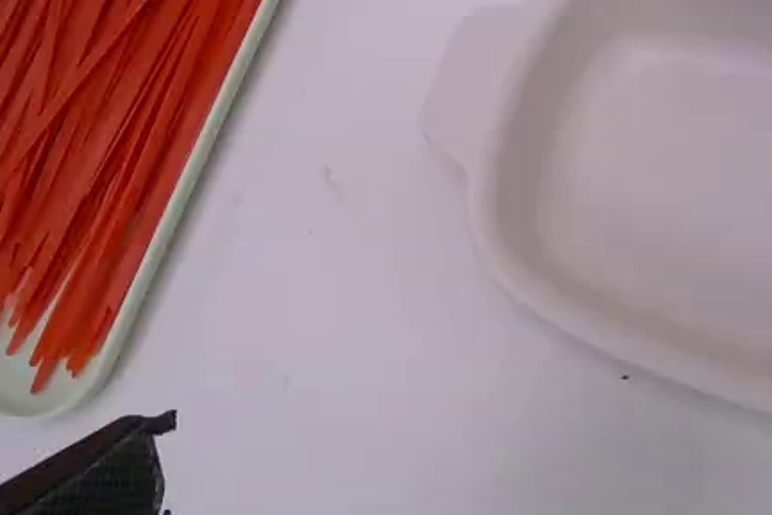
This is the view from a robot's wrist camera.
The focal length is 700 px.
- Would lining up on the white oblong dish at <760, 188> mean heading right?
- yep
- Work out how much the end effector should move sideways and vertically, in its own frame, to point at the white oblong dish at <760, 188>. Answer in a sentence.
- The alignment correction needed for the white oblong dish at <760, 188> in the gripper's frame is 3.8 in to the right and 1.5 in down.
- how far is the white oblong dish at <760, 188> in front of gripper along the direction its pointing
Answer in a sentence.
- Only counting the approach direction, the white oblong dish at <760, 188> is forward of the fingertip plane by 6.4 in.
